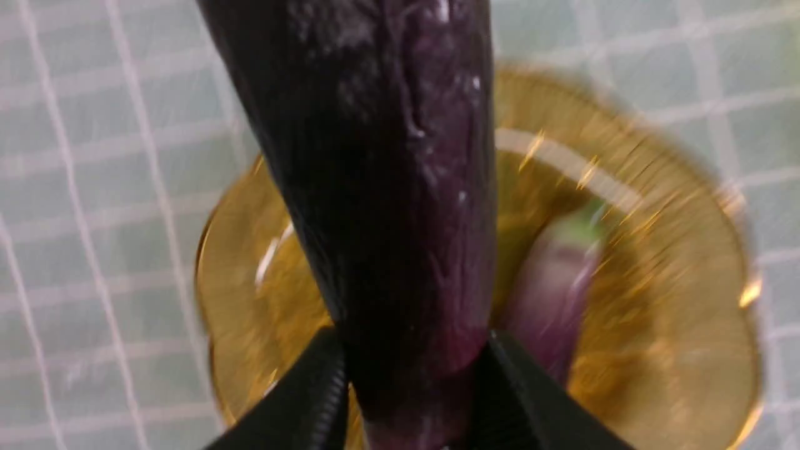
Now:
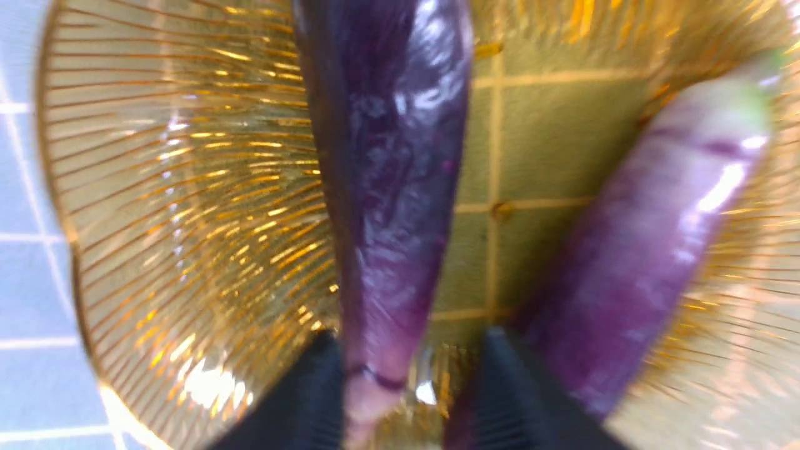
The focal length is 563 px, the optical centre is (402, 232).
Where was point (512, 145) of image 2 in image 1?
hidden
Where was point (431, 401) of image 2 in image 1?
out of view
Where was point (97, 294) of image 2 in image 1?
[223, 372]
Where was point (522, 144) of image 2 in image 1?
hidden
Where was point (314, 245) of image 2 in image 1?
hidden
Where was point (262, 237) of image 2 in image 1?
hidden
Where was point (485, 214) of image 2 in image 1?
hidden
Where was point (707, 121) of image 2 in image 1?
[556, 239]
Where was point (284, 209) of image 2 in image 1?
hidden
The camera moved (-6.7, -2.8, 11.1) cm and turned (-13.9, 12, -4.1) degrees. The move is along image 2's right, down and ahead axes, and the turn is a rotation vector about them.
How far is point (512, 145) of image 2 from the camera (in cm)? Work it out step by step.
In image 1: hidden, so can't triangulate
Depth: about 18.4 cm
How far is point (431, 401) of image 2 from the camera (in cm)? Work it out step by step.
In image 1: out of view, so can't triangulate
Depth: about 21.8 cm
